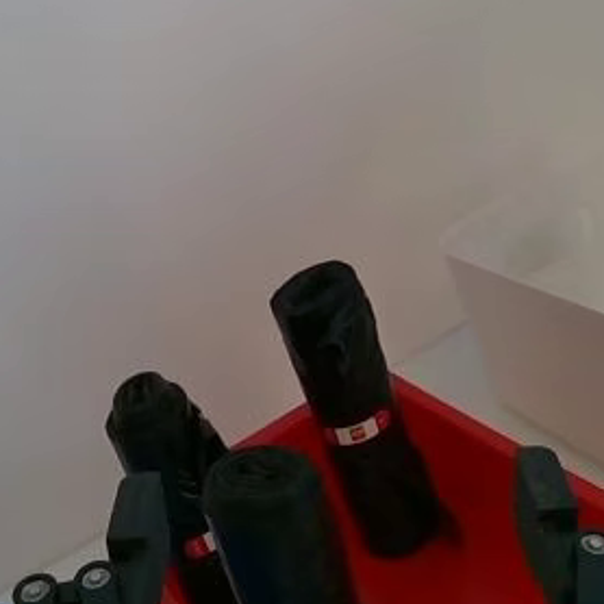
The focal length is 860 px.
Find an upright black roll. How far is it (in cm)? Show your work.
Location: (272, 559)
Endpoints: (228, 578), (342, 542)
Size in pixels = sqrt((342 - 228)^2 + (578 - 542)^2) = 120 px
Real size ≈ 3.9 cm
Depth = focal length * real size / size in pixels = 860 * 3.9 / 120 = 27.9 cm
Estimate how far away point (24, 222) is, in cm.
47.7
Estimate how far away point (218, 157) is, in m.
0.532
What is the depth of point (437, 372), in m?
0.605
